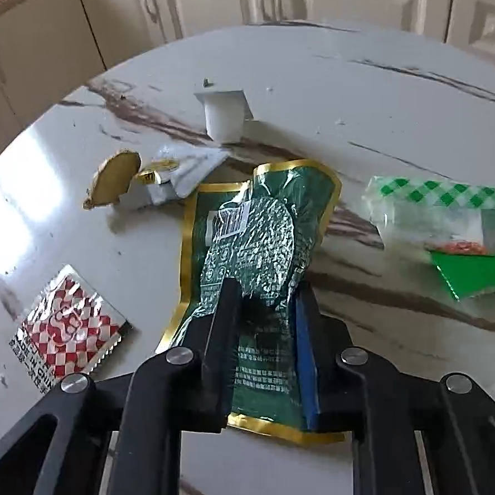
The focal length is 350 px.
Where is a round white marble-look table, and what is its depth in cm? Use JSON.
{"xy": [462, 113], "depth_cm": 23.7}
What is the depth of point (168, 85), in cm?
30.0
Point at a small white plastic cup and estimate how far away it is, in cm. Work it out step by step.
Pixel: (226, 116)
Edges: (205, 116), (247, 103)
Apparent span = √((247 - 205)² + (116 - 103)²) = 44 px
True span ≈ 2.9 cm
Distance = focal length × true span / apparent span = 350 × 2.9 / 44 = 23.1 cm
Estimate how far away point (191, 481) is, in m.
0.106
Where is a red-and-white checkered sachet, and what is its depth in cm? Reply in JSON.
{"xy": [67, 330], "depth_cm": 15.3}
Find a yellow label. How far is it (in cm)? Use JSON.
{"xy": [147, 176], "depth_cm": 19.9}
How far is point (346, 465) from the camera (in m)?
0.106
